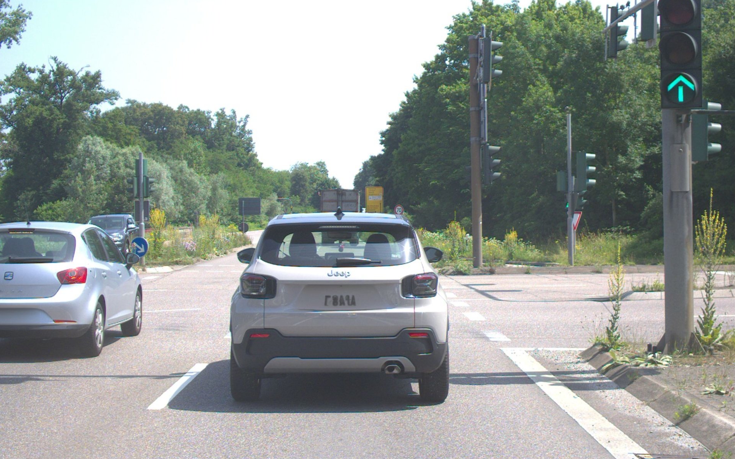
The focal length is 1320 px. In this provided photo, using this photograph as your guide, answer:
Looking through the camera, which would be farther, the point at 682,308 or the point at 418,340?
the point at 682,308

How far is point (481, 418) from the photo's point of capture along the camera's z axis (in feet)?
33.1

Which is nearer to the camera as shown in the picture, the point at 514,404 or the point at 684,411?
the point at 684,411

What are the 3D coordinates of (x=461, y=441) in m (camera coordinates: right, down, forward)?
(0.64, 1.43, 8.95)

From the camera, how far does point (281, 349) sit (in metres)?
9.81

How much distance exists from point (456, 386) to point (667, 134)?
53219 mm

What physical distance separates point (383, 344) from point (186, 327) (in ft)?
27.5

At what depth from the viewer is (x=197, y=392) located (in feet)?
37.3

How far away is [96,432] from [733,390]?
16.1 ft

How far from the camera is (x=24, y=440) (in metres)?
8.91

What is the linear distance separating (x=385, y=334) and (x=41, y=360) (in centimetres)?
526

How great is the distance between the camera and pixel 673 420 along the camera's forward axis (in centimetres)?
989

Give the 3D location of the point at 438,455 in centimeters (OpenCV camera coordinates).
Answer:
(46, 144, 847)

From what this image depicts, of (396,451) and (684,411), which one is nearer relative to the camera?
(396,451)

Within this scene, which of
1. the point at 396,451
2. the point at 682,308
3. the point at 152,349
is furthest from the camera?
the point at 682,308

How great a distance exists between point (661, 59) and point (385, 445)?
68.6m

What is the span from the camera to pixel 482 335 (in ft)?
54.9

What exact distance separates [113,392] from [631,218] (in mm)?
51825

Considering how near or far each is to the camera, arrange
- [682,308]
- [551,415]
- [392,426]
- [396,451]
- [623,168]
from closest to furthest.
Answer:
[396,451] < [392,426] < [551,415] < [682,308] < [623,168]

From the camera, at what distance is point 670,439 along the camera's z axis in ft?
30.2

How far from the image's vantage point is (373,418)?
992 centimetres

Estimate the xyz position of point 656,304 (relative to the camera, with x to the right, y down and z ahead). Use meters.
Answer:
(4.76, 1.23, 21.74)

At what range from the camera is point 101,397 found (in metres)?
11.1
